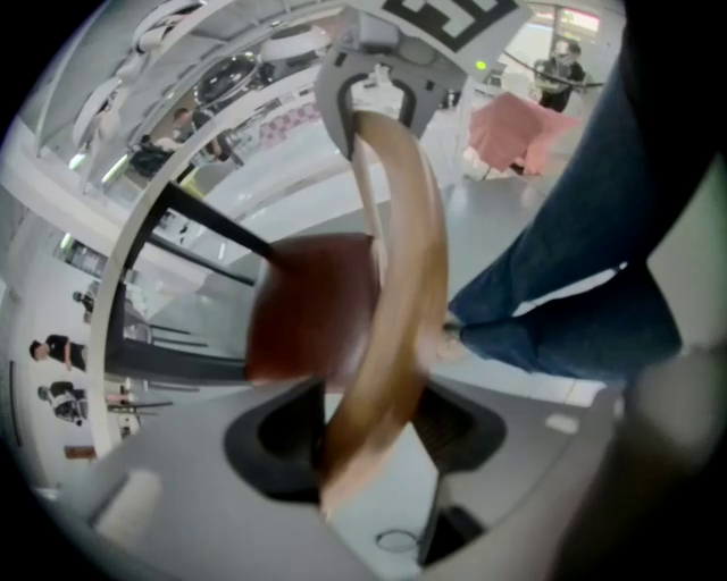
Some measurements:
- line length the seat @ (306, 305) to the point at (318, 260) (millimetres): 111
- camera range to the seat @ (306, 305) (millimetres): 364
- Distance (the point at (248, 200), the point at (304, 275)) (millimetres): 784
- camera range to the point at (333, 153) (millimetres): 721
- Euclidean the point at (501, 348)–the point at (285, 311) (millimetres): 560
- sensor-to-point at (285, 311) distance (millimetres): 373
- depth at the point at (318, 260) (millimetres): 393
